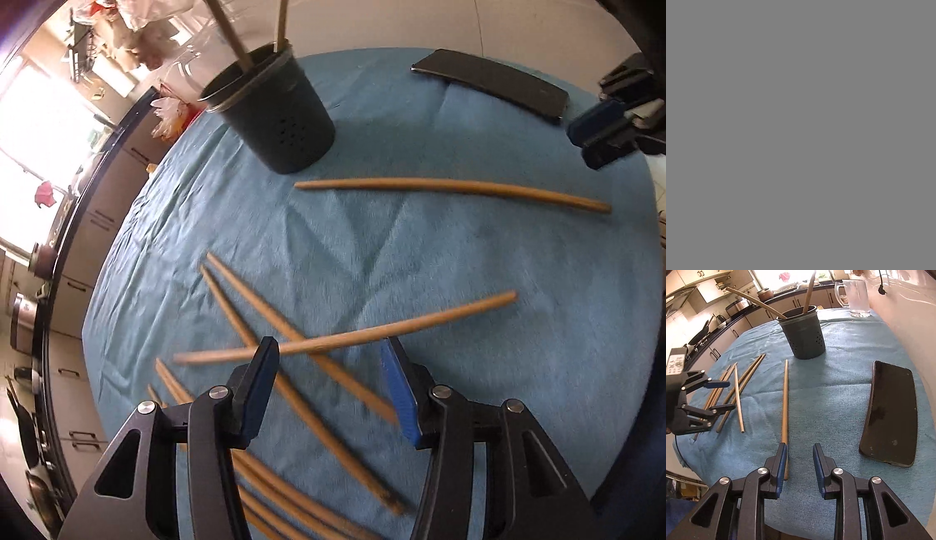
- Pixel column 465, row 389 is how far from the camera, in cm? No need to be exact. Reply in plain English.
- 11 cm or so.
- Between pixel column 174, row 432 and the single chopstick at column 454, row 187, what's the distance, in cm? No need to be exact. Reply in plain English.
- Around 19 cm, point to point.
- Is distance camera to pixel column 449, row 301 smaller than 6.5 cm?
- no
